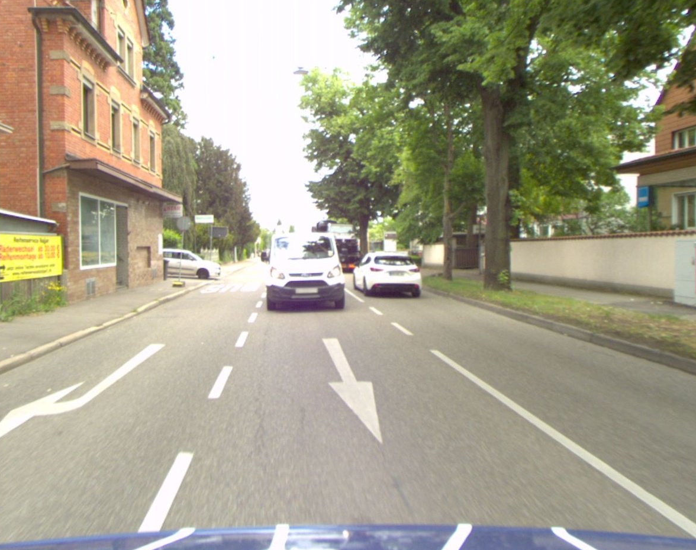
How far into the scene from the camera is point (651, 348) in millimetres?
8726

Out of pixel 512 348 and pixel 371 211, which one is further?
pixel 371 211

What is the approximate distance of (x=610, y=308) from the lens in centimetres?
1406

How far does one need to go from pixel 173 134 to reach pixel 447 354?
30.6 meters

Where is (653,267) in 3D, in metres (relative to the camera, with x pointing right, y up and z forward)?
(8.26, 0.22, 16.17)

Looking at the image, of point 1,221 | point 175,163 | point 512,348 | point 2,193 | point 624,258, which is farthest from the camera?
point 175,163

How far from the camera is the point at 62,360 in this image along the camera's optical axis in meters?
8.08

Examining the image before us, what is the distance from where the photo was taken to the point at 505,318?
43.8 ft

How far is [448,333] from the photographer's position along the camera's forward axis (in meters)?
11.0

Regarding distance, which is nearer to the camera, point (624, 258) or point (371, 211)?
point (624, 258)

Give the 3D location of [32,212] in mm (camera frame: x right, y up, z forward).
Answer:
(-8377, 1649, 13182)

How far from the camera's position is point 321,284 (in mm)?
13578

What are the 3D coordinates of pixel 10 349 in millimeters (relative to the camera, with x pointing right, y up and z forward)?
(-5592, -1221, 8241)

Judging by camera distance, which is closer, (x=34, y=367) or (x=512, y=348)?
(x=34, y=367)

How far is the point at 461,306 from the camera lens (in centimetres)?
1605

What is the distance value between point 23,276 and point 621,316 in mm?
13309

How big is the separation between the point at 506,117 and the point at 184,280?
668 inches

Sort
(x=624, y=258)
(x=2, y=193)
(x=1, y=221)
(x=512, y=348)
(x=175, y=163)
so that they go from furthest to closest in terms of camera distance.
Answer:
1. (x=175, y=163)
2. (x=624, y=258)
3. (x=2, y=193)
4. (x=1, y=221)
5. (x=512, y=348)

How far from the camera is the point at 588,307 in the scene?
14.0 meters

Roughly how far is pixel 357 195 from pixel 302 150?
657cm

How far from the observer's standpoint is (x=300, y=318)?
12524mm

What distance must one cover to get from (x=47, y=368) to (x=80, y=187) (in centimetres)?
816

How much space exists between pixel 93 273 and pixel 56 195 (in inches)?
109
